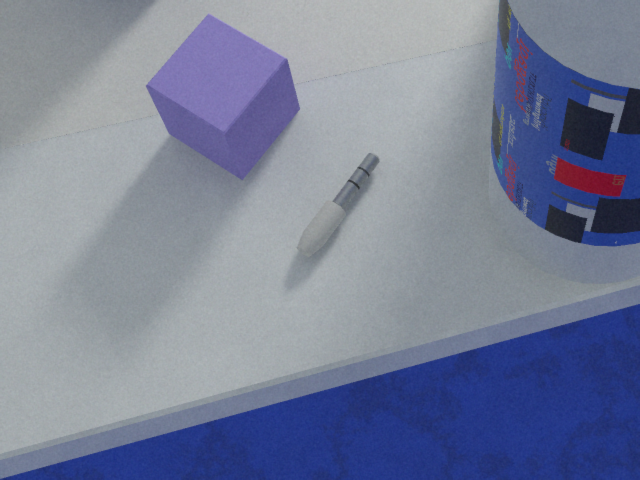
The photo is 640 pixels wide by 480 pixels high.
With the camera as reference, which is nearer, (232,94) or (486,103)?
(232,94)

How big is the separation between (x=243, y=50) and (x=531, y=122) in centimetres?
15.3

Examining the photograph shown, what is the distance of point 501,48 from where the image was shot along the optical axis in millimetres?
364

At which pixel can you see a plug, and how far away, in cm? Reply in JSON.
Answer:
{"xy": [335, 209], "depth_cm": 47.5}

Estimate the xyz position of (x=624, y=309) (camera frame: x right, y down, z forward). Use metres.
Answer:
(0.375, 0.086, 1.361)

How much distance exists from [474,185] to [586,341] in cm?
91.7

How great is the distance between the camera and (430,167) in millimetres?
489

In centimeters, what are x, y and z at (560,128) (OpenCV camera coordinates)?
(7.8, -3.6, 35.6)

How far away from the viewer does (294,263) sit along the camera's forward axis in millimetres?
478

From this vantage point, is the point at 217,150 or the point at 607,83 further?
the point at 217,150

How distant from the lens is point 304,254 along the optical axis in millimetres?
476

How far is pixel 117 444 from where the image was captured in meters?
0.481

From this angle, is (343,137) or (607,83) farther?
(343,137)

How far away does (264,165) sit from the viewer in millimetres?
499

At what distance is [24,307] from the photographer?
0.485 metres

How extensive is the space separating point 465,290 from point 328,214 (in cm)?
6.7

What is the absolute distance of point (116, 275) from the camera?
48.6 cm

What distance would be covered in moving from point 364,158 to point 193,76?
82 millimetres
